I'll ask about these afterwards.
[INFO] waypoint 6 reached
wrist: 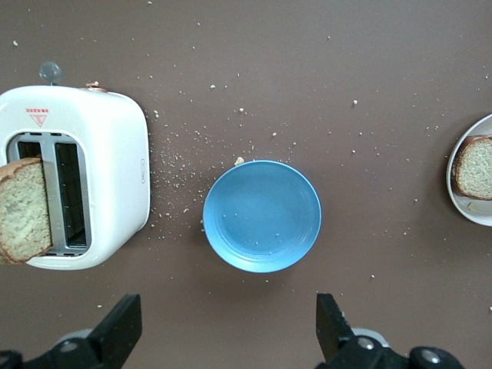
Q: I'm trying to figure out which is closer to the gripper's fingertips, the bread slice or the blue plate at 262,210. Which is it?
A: the bread slice
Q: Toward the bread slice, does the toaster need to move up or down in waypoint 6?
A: down
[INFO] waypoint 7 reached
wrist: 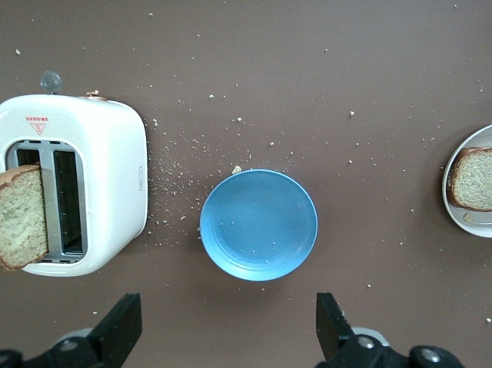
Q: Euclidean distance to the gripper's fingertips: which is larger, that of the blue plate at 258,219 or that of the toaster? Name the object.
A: the blue plate
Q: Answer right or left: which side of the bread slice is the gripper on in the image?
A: right
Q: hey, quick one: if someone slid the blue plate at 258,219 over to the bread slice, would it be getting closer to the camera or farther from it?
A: closer
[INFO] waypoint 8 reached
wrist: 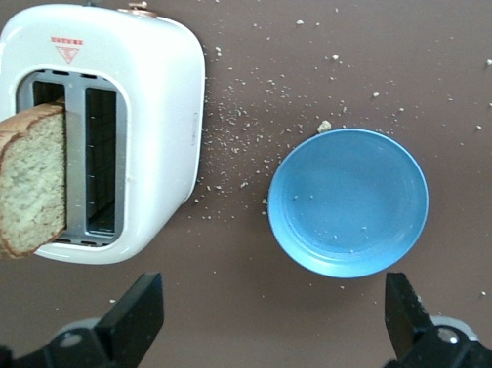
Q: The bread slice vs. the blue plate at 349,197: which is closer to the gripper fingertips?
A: the bread slice
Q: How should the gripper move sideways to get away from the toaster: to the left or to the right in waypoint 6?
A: right
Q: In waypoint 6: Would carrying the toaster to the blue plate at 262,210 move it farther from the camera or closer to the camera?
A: farther
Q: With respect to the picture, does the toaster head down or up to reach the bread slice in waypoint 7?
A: down
